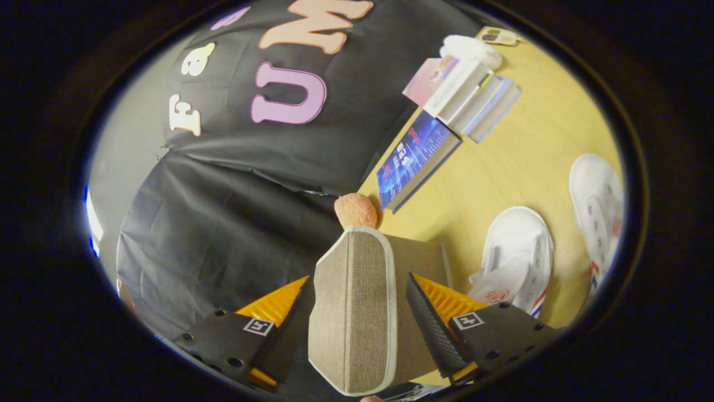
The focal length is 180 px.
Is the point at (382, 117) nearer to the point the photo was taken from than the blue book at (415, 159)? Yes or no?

no

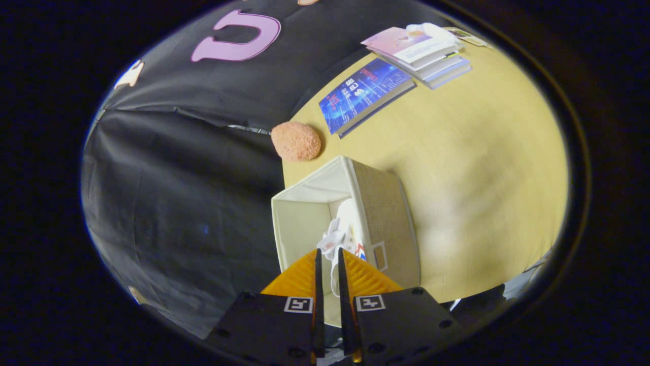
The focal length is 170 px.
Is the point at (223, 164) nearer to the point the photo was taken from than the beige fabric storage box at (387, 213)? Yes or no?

no

